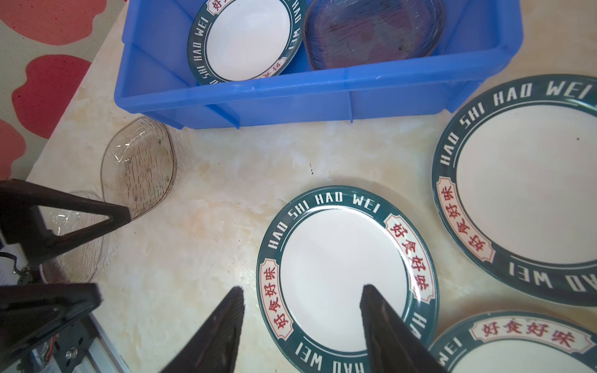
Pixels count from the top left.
**Question:** How far are the fingers' ends from the lettered plate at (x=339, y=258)? I need it in cm.
**Answer:** 14.3 centimeters.

